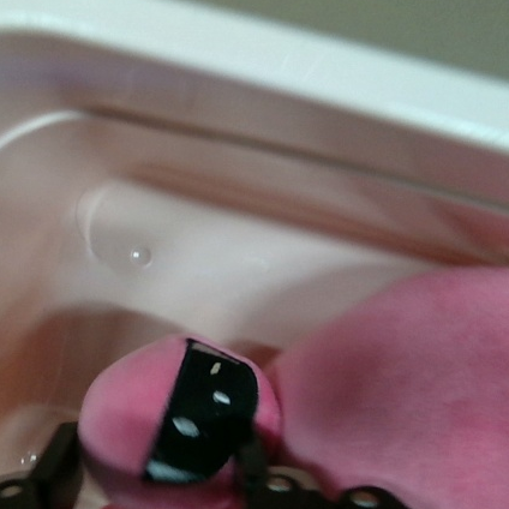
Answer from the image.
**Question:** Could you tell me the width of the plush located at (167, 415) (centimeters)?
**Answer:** 6.3 cm

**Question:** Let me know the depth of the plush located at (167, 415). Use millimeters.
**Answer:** 140 mm

